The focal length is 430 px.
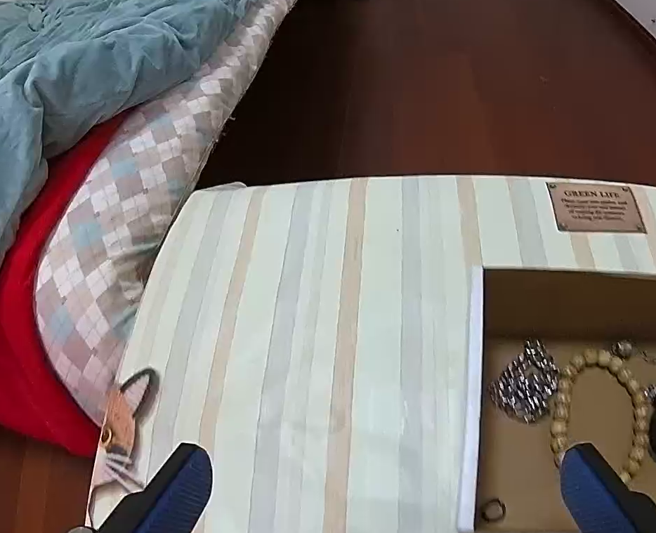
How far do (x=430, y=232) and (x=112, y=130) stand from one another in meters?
0.40

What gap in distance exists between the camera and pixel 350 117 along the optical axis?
1146 mm

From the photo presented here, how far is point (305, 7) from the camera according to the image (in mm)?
1812

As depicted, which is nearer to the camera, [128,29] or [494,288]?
[494,288]

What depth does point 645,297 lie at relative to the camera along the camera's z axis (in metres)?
0.18

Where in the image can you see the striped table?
(310,336)

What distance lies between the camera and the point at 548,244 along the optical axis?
27.3 centimetres

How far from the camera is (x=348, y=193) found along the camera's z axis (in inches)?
13.40

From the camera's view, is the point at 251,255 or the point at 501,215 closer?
the point at 501,215

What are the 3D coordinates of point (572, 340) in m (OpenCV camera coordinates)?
(0.145, 0.042, 0.225)

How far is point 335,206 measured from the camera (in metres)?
0.34

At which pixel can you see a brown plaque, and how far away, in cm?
[595,206], 28.1 cm

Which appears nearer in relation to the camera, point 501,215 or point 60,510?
point 501,215

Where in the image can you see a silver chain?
(525,381)

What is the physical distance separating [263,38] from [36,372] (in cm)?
63.6

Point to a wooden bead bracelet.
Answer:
(599, 406)

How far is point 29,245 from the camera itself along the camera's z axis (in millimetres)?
337

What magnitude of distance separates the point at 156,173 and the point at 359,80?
0.99m

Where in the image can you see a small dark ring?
(492, 510)

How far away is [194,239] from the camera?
35.6 centimetres

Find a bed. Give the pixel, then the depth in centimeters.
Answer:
(64, 124), 38.2 centimeters

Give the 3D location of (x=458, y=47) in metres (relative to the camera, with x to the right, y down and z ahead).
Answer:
(0.417, -0.770, 1.303)

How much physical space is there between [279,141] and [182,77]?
63.7 cm
